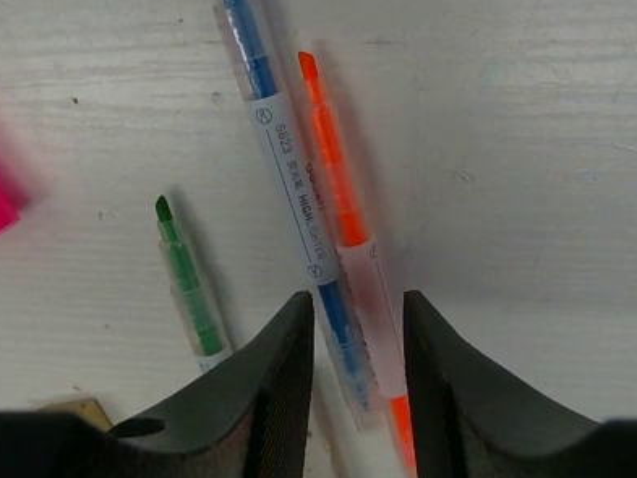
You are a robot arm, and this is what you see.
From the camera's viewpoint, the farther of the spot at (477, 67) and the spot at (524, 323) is the spot at (524, 323).
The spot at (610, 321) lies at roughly 6.3 inches from the camera.
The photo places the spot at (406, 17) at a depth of 5.2 inches.
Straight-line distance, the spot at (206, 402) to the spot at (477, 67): 3.5 inches.
